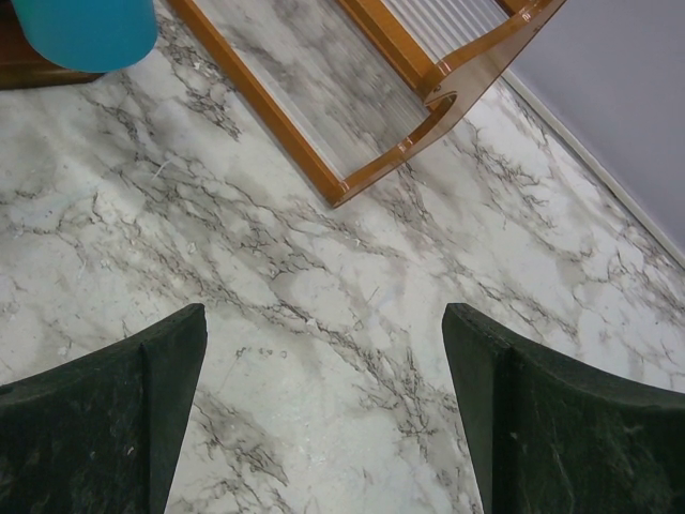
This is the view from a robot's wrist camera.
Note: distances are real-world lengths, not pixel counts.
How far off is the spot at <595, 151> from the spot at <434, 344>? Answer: About 357 mm, straight-line.
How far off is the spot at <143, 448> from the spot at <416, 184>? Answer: About 392 mm, straight-line.
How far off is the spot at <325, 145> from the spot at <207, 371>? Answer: About 245 mm, straight-line.
